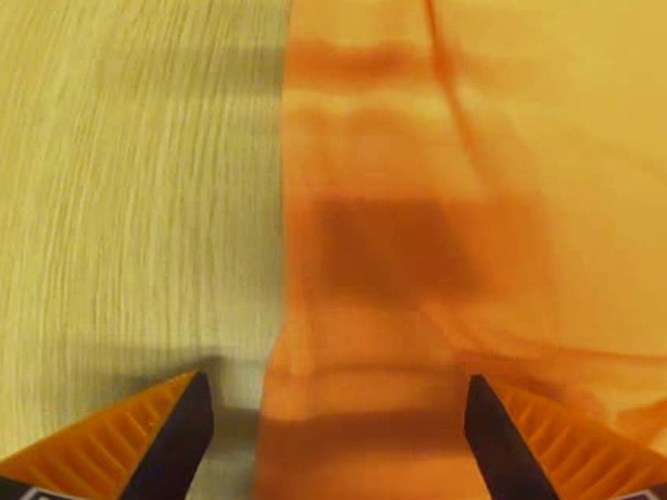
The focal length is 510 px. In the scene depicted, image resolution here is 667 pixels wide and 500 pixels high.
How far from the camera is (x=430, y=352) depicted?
0.17 metres

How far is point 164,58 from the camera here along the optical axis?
20.1cm

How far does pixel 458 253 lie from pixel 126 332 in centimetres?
12.7

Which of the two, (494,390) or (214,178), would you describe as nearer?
(494,390)

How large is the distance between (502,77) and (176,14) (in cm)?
15.6

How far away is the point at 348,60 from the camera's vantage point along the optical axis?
0.20m

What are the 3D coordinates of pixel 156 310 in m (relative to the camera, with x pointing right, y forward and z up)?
(-0.065, 0.177, -0.027)

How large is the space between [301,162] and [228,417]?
11.2cm

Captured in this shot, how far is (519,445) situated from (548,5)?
226 millimetres

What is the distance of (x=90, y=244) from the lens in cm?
18.1

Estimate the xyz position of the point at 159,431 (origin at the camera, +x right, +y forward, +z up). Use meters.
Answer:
(-0.045, 0.119, -0.055)

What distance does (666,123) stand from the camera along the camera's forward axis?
0.19 m

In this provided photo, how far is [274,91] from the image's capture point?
0.20 metres

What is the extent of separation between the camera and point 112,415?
0.12 m

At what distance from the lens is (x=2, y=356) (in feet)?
0.56

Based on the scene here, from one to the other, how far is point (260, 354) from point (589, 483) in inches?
4.64

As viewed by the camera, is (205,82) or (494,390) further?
(205,82)

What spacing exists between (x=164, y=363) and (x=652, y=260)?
19.5cm

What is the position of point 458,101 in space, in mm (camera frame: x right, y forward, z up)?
(52, 195, 69)

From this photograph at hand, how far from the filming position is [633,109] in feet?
0.64
